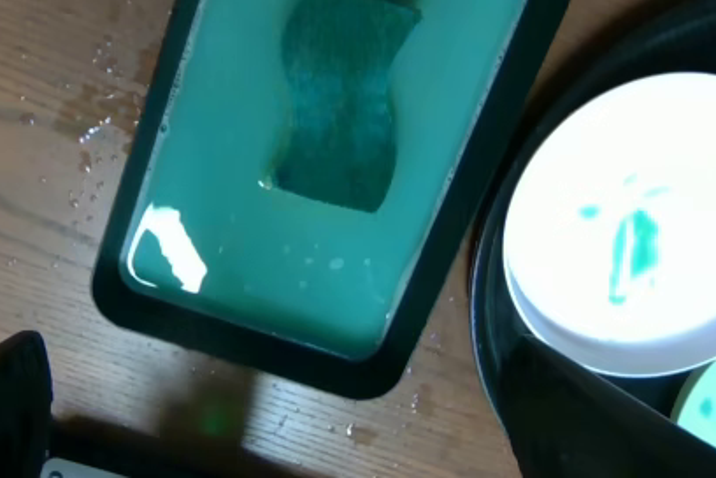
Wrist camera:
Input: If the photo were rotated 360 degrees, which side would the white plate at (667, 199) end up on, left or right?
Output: Right
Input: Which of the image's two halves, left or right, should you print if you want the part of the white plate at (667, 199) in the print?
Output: Right
